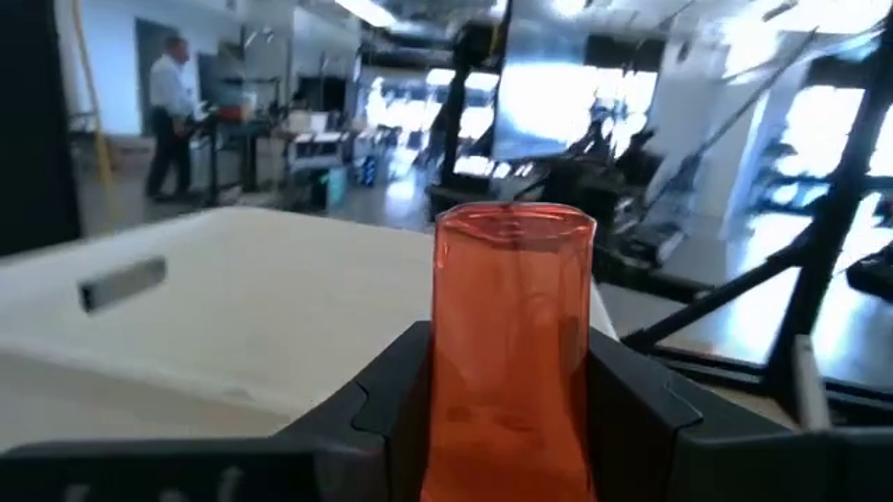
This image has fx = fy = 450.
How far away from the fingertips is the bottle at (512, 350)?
about 2.5 cm
